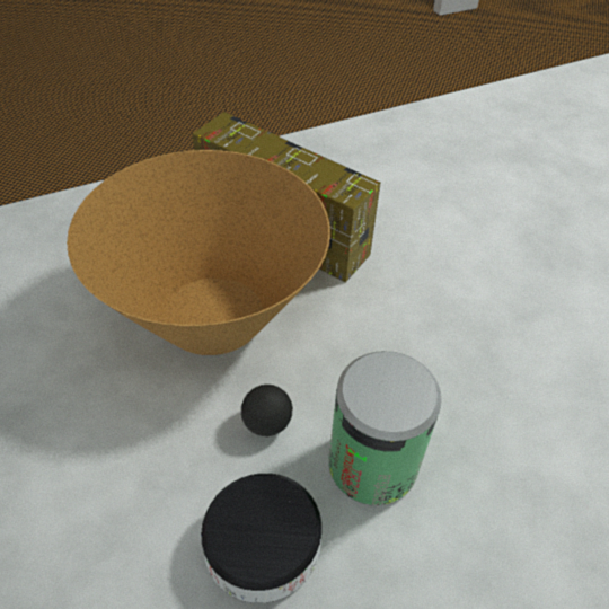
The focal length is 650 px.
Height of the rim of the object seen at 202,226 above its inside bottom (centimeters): 11 cm
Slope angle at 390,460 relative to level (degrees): 90°
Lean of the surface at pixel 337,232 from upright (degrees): 0°
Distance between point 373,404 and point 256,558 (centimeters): 13 cm
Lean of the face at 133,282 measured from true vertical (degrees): 27°
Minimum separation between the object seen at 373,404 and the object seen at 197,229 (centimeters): 7 cm
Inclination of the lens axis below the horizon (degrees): 49°
